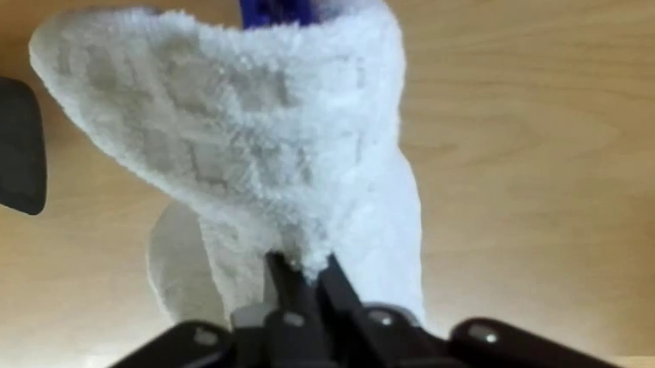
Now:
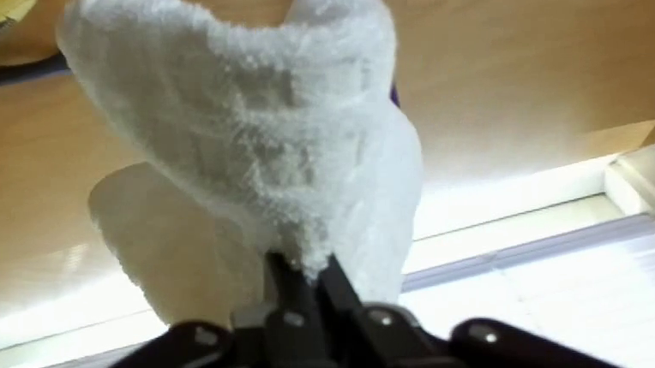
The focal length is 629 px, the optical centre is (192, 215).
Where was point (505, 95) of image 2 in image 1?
[513, 287]
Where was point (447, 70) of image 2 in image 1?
[440, 239]
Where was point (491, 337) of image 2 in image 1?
on the gripper
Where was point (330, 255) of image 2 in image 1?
moved
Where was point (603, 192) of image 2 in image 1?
out of view
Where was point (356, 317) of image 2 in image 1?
on the gripper
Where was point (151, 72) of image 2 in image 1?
moved
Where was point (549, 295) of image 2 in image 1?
out of view
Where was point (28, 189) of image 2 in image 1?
out of view
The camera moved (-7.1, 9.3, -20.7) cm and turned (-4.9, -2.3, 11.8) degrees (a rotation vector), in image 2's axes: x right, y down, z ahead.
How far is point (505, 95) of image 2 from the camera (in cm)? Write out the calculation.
Same point in image 1: (513, 287)
Lens distortion: small
Corrected for the turn = (513, 287) rotated by (4.9, 2.3, -11.8) degrees = (547, 163)
Disparity in y = 163 − 95 = 68 px
Pixels from centre = 163 − 215 = -52 px
Depth = (focal length × move down − pixels from centre × move ahead) / disparity = (629 × 9.3 − (-52) × (-20.7)) / 68 = (5849.7 − 1076.4) / 68 = 4773.3 / 68 = 70.2 cm
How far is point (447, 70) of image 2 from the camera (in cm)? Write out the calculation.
Same point in image 1: (440, 239)
Lens distortion: small
Corrected for the turn = (440, 239) rotated by (4.9, 2.3, -11.8) degrees = (465, 131)
Disparity in y = 131 − 70 = 61 px
Pixels from centre = 131 − 215 = -84 px
Depth = (focal length × move down − pixels from centre × move ahead) / disparity = (629 × 9.3 − (-84) × (-20.7)) / 61 = (5849.7 − 1738.8) / 61 = 4110.9 / 61 = 67.4 cm
